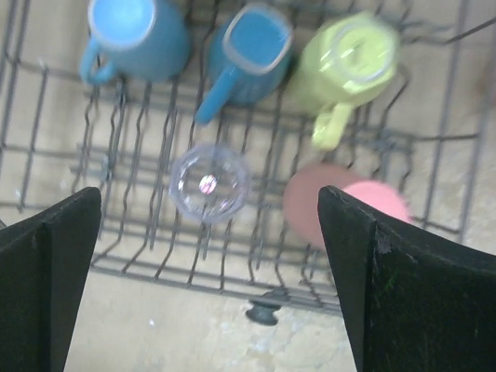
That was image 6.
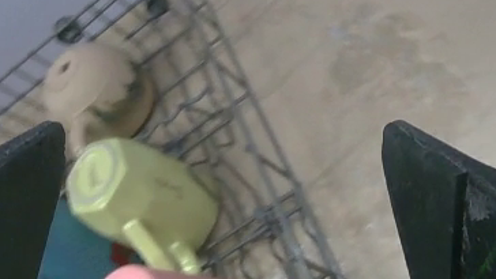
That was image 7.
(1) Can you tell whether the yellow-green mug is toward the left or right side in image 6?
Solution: Right.
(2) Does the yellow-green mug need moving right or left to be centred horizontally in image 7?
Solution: Right.
